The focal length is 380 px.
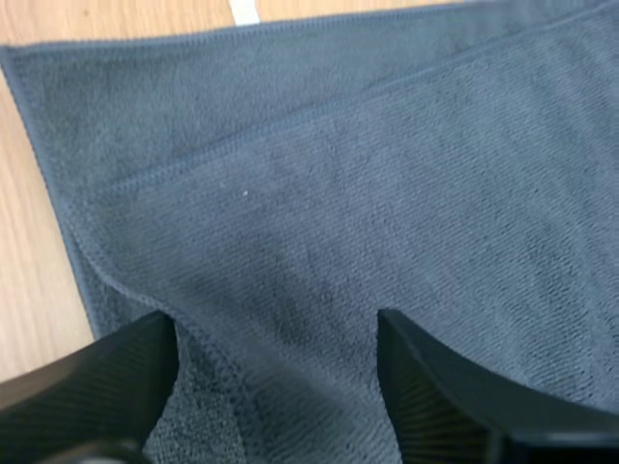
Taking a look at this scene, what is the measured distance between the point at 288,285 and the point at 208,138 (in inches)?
2.59

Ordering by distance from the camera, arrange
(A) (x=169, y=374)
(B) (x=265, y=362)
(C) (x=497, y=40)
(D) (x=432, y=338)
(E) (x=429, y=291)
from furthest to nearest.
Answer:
(C) (x=497, y=40)
(E) (x=429, y=291)
(B) (x=265, y=362)
(A) (x=169, y=374)
(D) (x=432, y=338)

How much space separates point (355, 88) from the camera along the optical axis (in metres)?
0.17

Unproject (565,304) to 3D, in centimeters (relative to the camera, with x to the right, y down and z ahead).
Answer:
(11.9, 3.5, 17.7)

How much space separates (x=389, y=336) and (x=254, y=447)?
0.240ft

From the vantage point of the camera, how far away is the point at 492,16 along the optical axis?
0.626 feet

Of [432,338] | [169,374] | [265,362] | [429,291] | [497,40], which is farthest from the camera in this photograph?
[497,40]

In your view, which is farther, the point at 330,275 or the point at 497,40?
the point at 497,40

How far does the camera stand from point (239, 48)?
15.5 centimetres

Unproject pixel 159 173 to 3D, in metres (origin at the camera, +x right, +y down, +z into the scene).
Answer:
(-0.059, -0.021, 0.141)

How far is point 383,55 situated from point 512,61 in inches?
2.81

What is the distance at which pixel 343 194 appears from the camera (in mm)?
158

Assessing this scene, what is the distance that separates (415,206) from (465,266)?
0.116 ft

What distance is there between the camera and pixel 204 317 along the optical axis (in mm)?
138

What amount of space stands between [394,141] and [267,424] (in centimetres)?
12.7

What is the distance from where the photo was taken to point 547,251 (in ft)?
0.59

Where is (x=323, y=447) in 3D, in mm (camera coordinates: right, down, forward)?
(3, 83, 142)

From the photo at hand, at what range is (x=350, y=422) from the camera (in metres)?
0.15

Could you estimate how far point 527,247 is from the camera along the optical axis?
0.18 metres

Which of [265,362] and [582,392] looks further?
[582,392]

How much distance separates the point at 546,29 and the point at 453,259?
0.14m

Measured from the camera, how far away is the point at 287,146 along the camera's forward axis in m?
0.15

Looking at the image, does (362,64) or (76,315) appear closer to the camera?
(76,315)
